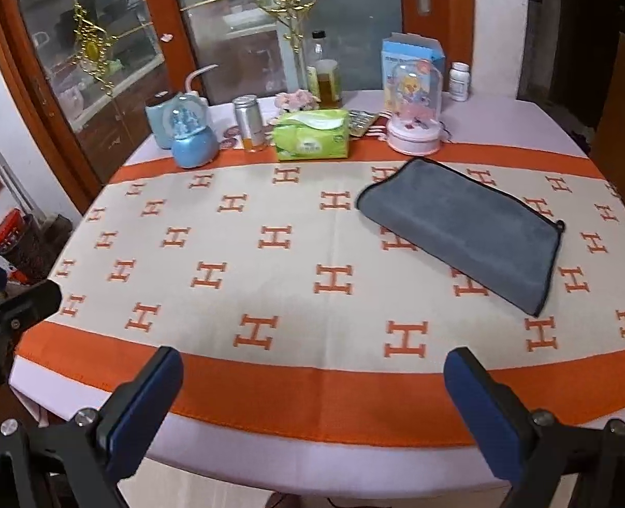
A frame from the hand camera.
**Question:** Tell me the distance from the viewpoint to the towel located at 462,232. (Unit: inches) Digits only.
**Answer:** 15.6

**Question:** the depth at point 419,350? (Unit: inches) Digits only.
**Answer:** 12.7

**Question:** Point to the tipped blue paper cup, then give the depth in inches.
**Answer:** Not in frame

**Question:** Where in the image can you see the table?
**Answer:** 338,465

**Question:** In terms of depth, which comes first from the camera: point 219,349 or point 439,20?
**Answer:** point 219,349

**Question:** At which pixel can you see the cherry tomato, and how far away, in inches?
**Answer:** Cherry tomato not visible

